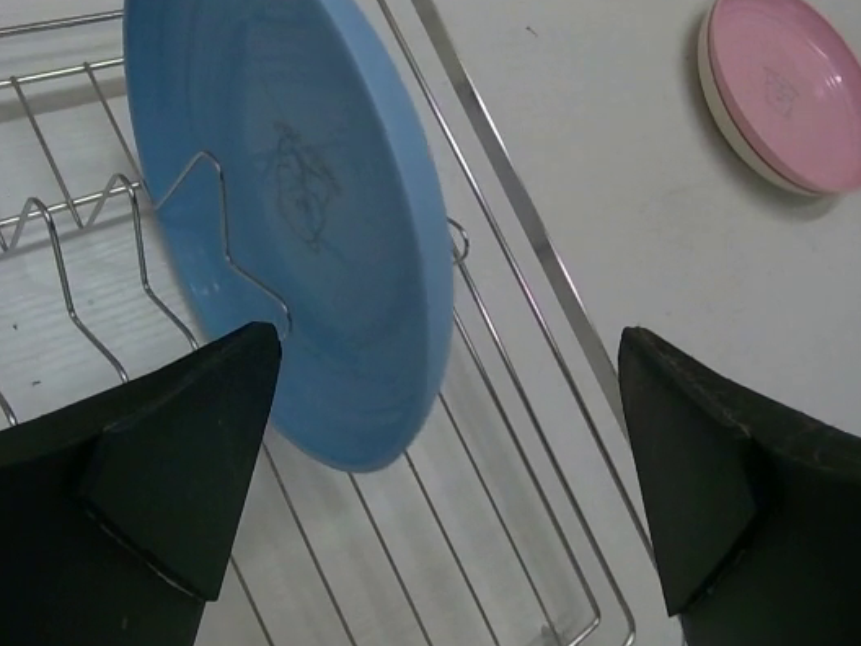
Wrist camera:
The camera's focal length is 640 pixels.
Q1. Should the end effector go left or right so it's aligned with the blue plate @ (x=256, y=66)? Tell me briefly.
A1. Looks like left.

Q2. What is the distance that the fingertips are from the dish rack @ (x=467, y=547)? Roughly is fine. Tell me briefly.
A2. 24 cm, roughly.

Q3. What's the camera's distance to the blue plate @ (x=256, y=66)? Roughly is fine. Answer in a sentence.
A3. It's about 22 cm away.

